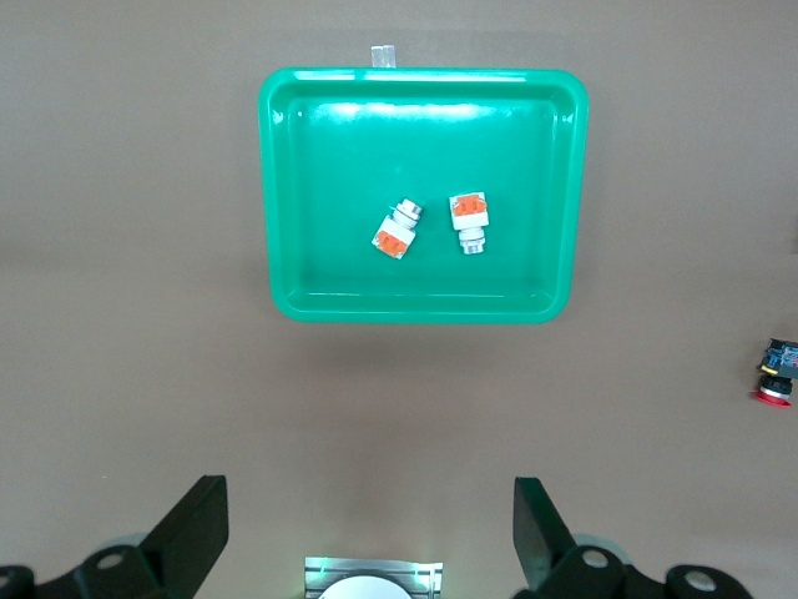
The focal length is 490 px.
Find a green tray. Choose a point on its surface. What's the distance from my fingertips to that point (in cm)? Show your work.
Where the fingertips would meet: at (372, 487), depth ~ 16.4 cm
Green tray: at (355, 140), depth ~ 51.8 cm
Forward = object depth - fingertip depth = 51.8 - 16.4 = 35.4 cm
Right of the fingertips ~ -4.0 cm
Down from the fingertips ~ -23.9 cm
Straight-line distance = sqrt(forward**2 + right**2 + down**2) = sqrt(35.4**2 + (-4.0)**2 + (-23.9)**2) = 42.9 cm
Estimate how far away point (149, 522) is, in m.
0.66
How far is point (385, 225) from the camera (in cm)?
51.4
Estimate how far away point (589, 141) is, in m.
0.52
